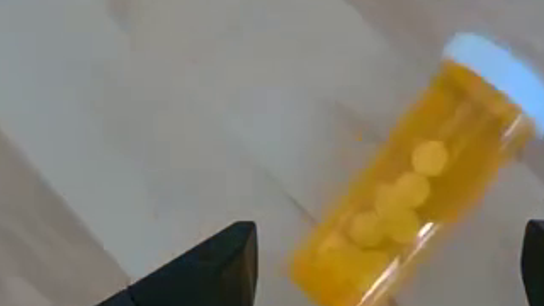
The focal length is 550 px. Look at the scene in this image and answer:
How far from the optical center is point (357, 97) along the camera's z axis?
135mm

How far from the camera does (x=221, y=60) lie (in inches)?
5.71

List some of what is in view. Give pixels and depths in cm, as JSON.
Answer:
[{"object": "orange medicine bottle", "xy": [419, 203], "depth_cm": 11.5}, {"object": "white cap", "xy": [505, 77], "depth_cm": 10.3}]

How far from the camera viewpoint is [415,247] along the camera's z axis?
11.7cm

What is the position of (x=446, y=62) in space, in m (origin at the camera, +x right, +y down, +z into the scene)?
(0.036, -0.019, 0.109)

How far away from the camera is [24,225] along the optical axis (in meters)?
0.16

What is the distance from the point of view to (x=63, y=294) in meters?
0.15

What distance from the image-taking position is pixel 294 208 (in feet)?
0.45

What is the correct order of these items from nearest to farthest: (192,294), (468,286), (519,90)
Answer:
(192,294) → (519,90) → (468,286)

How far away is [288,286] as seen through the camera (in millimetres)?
136

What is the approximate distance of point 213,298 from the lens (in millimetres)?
81

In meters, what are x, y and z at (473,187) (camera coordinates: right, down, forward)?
(0.044, 0.008, 0.115)

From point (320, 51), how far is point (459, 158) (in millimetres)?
46

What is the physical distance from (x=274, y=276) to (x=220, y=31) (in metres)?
0.06

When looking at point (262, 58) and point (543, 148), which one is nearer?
point (543, 148)

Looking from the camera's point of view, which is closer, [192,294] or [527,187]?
[192,294]

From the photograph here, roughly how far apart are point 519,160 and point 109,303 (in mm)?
94

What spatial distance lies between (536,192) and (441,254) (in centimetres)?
2.6
